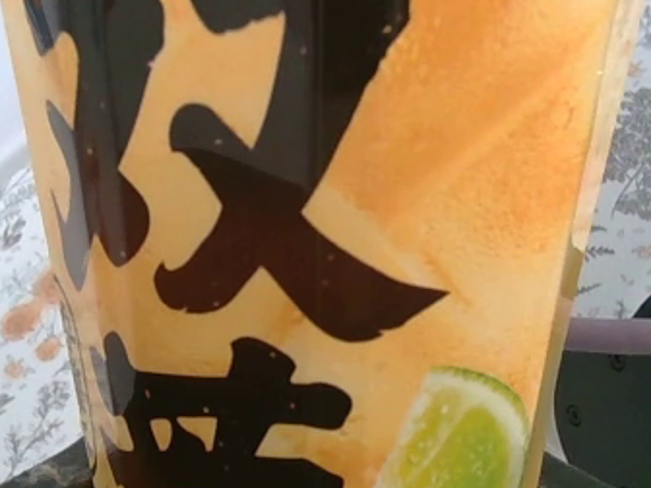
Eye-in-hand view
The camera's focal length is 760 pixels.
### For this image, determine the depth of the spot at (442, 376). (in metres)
0.065 metres

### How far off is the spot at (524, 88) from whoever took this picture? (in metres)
0.057 metres

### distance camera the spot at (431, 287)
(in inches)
2.4 inches

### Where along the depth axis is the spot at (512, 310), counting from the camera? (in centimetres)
6.6 centimetres

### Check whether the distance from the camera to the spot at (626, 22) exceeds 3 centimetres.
yep

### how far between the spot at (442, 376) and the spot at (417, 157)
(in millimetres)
20 millimetres

